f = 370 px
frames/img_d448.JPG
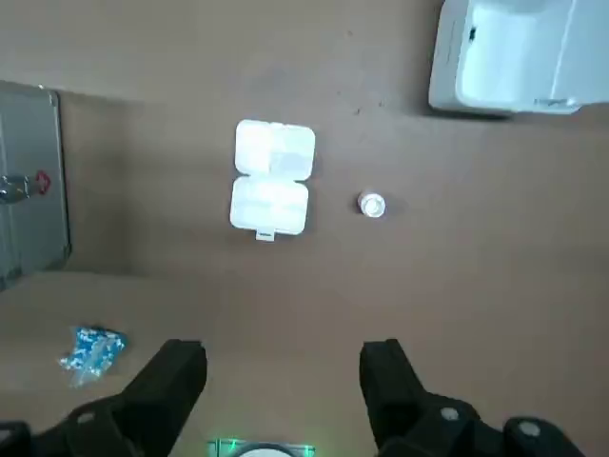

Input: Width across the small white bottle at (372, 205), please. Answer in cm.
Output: ~3.8 centimeters.
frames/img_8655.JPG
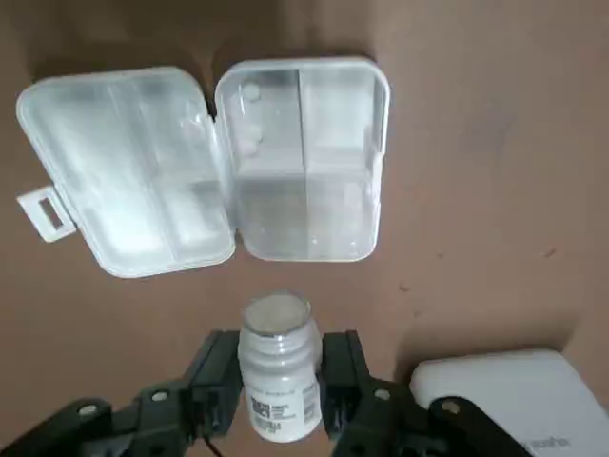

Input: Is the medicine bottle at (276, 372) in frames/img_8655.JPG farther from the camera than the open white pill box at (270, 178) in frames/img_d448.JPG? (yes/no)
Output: No.
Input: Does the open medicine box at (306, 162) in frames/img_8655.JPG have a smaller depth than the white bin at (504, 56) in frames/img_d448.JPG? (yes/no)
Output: Yes.
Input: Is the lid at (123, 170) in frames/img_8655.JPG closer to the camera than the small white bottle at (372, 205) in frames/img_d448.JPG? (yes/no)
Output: Yes.
